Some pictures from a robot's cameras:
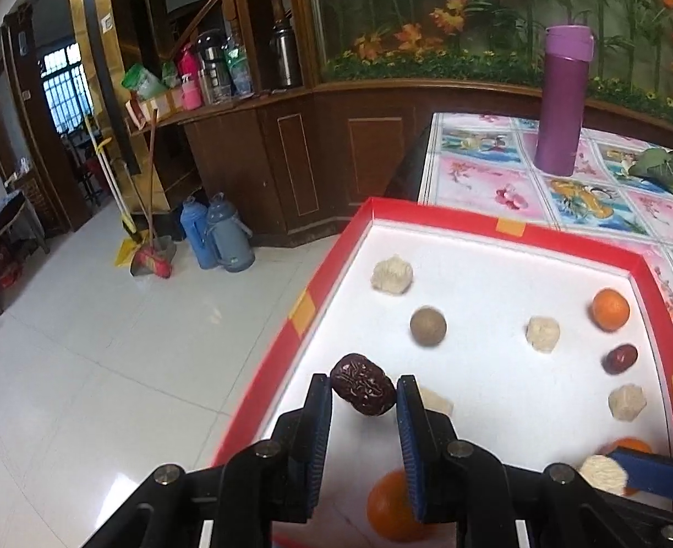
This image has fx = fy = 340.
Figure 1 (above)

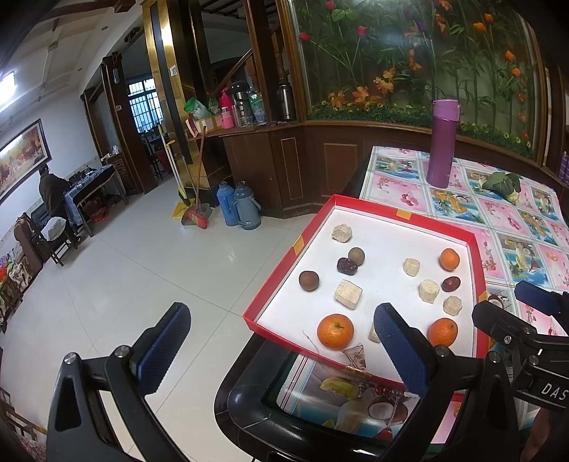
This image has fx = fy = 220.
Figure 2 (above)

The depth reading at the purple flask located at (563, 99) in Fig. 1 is 0.323 m.
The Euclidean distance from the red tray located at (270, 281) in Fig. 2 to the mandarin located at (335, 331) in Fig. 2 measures 0.093 m.
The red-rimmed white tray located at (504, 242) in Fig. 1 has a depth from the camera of 0.264 m.
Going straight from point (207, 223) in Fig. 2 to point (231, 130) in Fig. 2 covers 0.857 m.
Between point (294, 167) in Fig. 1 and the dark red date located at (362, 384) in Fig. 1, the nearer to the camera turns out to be the dark red date located at (362, 384) in Fig. 1.
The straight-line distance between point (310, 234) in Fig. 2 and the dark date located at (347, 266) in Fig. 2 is 0.078 m.
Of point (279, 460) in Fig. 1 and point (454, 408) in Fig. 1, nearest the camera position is point (279, 460) in Fig. 1.
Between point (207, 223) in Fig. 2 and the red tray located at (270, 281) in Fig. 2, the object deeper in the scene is point (207, 223) in Fig. 2.
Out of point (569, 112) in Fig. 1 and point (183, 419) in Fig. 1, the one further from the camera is point (183, 419) in Fig. 1.
